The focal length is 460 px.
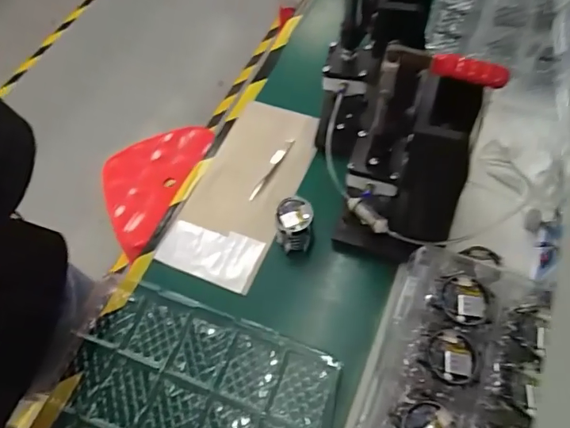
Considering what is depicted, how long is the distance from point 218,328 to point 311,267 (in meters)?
0.13

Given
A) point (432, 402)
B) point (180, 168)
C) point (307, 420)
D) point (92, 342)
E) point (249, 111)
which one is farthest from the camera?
point (180, 168)

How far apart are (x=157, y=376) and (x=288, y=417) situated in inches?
5.82

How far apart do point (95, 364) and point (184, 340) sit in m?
0.10

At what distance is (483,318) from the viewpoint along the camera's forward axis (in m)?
0.41

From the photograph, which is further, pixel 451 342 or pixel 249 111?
pixel 249 111

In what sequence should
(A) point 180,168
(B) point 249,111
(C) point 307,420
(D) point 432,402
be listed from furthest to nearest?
(A) point 180,168 → (B) point 249,111 → (C) point 307,420 → (D) point 432,402

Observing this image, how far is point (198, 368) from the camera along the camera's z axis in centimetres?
51.9

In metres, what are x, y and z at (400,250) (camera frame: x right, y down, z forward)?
(0.133, 0.042, 0.530)

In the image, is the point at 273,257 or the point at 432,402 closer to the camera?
the point at 432,402

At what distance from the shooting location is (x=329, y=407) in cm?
48.1

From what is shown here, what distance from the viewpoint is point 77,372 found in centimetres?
52.7

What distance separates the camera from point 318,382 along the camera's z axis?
1.615 ft

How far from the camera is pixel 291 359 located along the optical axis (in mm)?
508

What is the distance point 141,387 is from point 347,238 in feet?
0.92

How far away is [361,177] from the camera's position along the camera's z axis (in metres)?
0.49

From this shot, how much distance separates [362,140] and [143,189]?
629 mm

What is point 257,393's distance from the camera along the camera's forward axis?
0.50 m

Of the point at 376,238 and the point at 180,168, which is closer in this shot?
the point at 376,238

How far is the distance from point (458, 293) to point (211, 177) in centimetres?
36.0

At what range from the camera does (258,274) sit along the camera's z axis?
0.58 metres

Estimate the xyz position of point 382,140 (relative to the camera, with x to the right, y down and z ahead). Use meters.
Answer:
(0.096, -0.072, 0.453)

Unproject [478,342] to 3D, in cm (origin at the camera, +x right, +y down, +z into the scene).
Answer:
(16.6, 11.0, 40.0)
